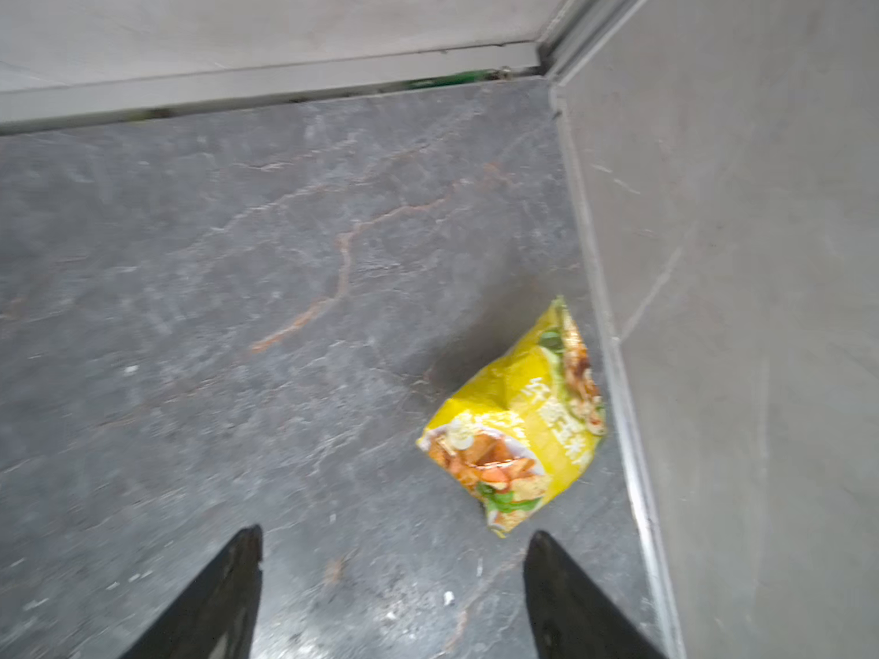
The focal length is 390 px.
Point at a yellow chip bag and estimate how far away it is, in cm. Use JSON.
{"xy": [518, 422], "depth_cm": 26.7}
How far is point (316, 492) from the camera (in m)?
0.29
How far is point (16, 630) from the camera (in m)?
0.25
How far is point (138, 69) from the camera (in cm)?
27.3
